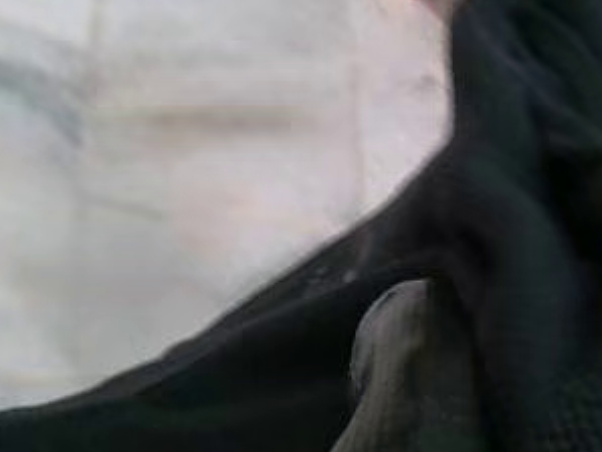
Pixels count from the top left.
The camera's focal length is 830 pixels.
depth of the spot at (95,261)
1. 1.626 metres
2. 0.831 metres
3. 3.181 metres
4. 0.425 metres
2.
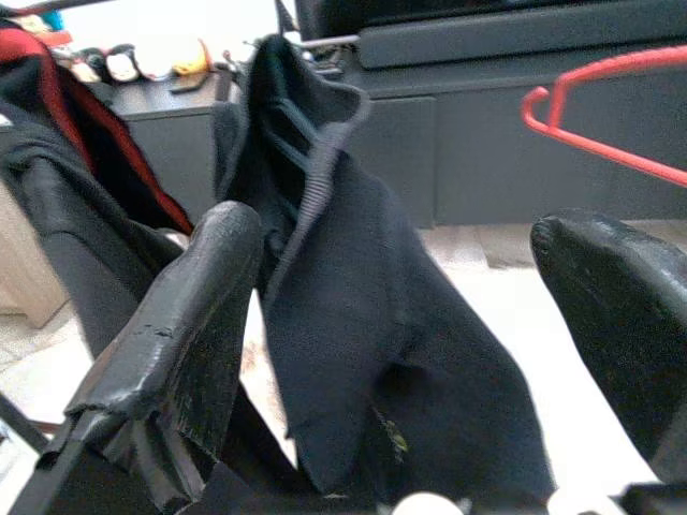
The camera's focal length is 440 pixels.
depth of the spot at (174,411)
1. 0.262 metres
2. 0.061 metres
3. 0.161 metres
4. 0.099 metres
2.
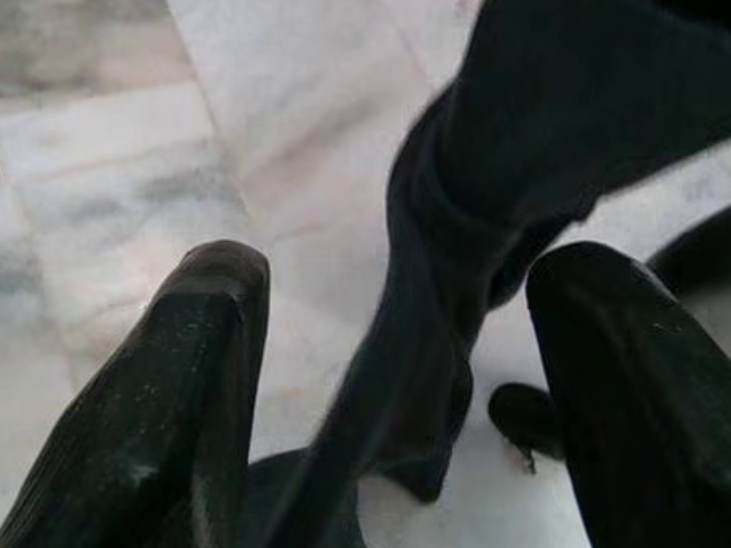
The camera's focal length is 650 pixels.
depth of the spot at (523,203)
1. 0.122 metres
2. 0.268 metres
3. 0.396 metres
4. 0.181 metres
1.
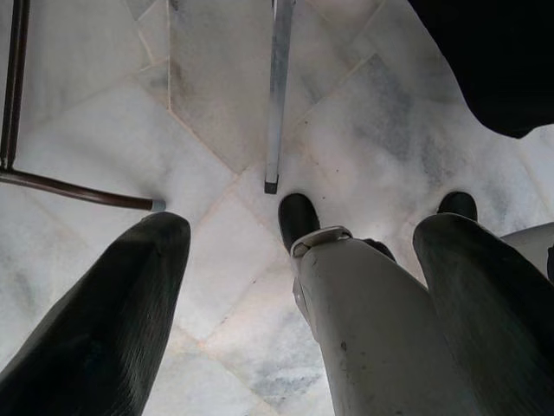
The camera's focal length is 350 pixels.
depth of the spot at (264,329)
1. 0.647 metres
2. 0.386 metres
1.
